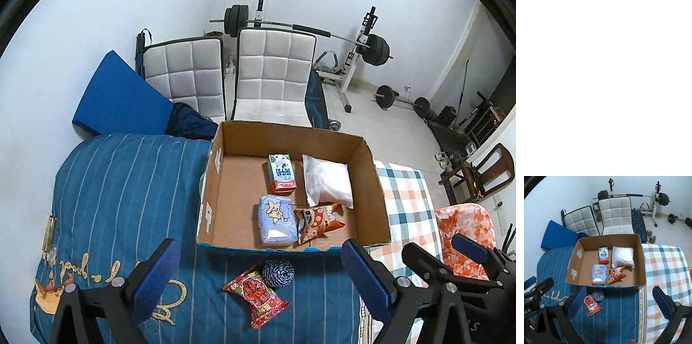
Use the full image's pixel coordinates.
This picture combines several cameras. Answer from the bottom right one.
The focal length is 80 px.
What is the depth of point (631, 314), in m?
0.312
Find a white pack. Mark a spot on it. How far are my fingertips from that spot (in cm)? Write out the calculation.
Where the fingertips would meet: at (619, 285), depth ≈ 12.9 cm
White pack: at (623, 256), depth ≈ 37.7 cm
Forward = object depth − fingertip depth = 37.7 − 12.9 = 24.8 cm
Right of the fingertips ≈ 2.1 cm
Down from the fingertips ≈ -6.8 cm
Total distance = √(forward² + right² + down²) = √(24.8² + 2.1² + (-6.8)²) = 25.8 cm
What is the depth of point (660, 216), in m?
1.806
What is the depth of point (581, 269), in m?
0.430
